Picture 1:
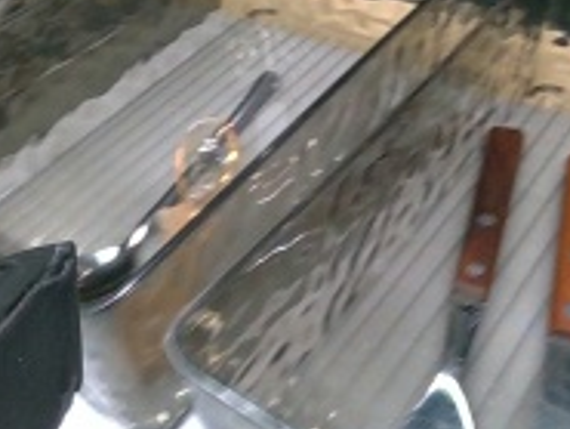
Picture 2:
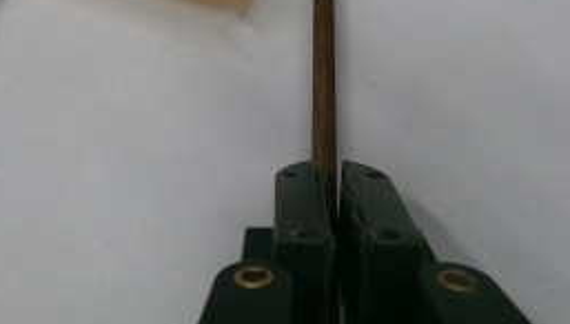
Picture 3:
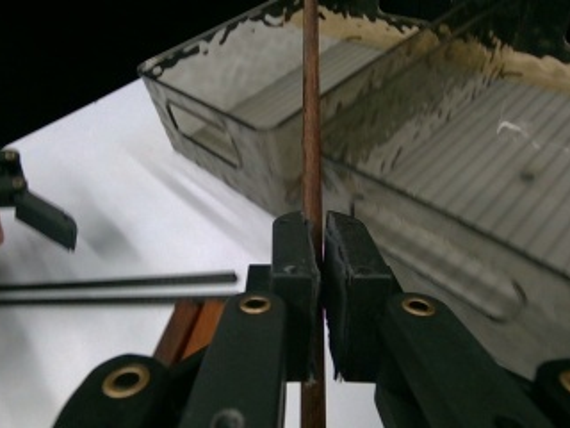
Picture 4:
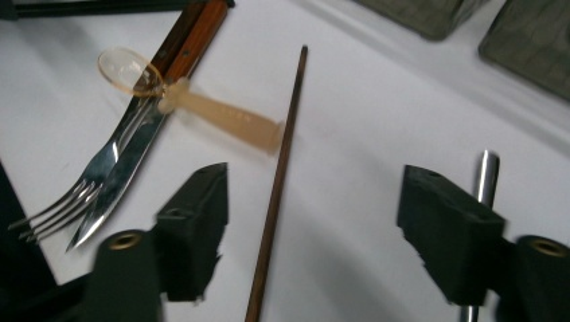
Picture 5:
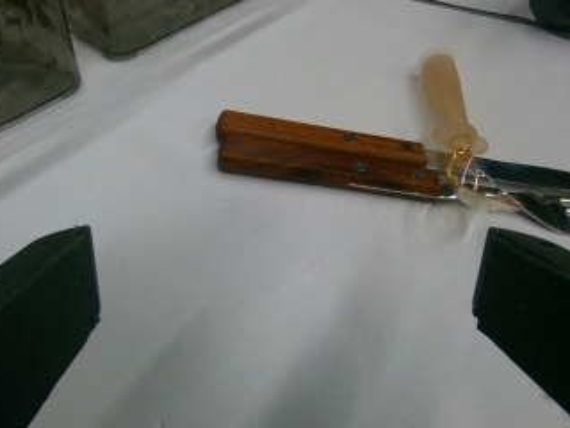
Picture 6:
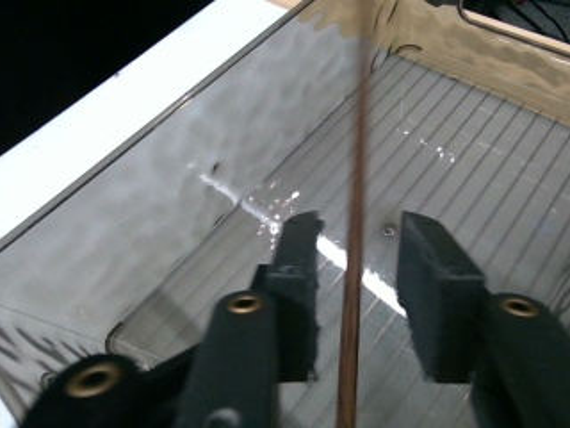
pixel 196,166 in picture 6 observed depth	18 cm
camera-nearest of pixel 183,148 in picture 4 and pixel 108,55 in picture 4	Pixel 183,148 in picture 4
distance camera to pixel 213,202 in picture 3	29 cm
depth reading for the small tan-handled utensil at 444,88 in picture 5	22 cm
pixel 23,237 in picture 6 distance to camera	14 cm
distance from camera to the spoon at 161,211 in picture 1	30 cm
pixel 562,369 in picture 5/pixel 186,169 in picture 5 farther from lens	Pixel 186,169 in picture 5
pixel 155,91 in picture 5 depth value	19 cm
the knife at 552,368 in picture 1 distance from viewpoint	23 cm
